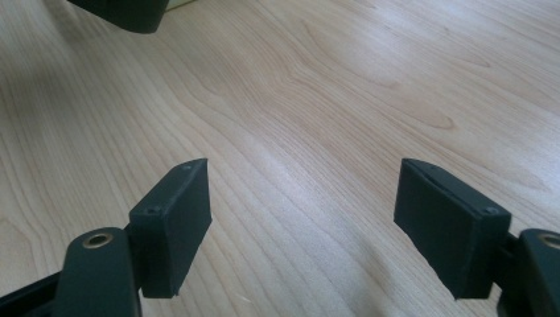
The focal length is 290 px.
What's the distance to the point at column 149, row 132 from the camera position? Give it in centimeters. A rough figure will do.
roughly 17 cm
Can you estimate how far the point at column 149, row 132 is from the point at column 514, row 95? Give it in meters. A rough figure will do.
roughly 0.22 m
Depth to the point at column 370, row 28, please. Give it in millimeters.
roughly 219 mm
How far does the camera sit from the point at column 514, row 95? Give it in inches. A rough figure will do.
roughly 7 in
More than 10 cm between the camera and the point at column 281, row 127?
yes
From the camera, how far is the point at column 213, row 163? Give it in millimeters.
roughly 156 mm
